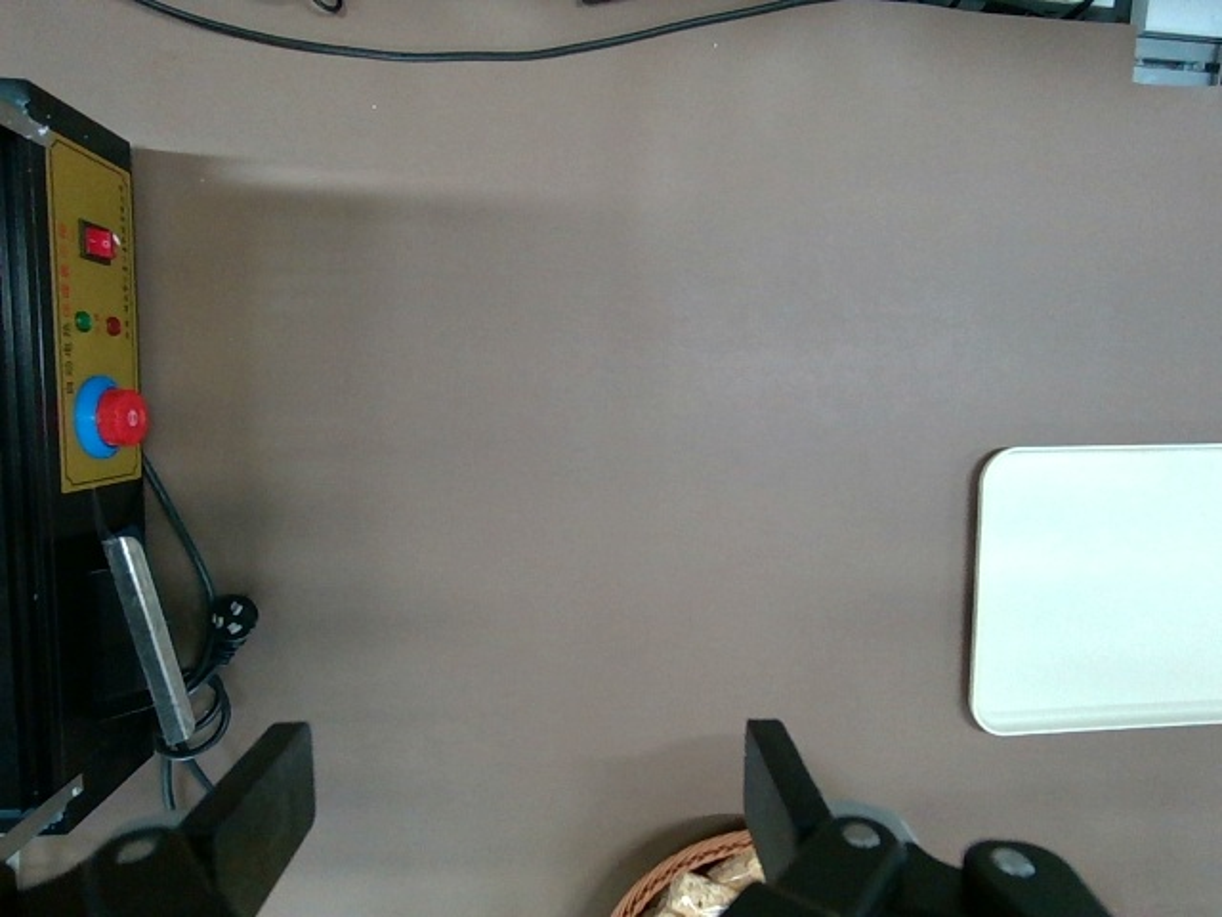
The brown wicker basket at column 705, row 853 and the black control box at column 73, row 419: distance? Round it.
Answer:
55 cm
